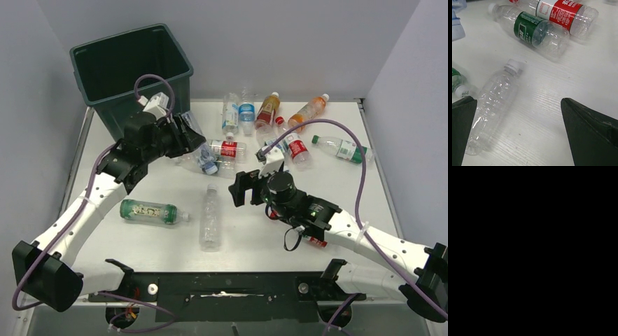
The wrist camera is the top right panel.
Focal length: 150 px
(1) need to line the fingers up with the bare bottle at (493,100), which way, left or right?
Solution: left
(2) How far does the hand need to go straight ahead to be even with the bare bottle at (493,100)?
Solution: 9.7cm
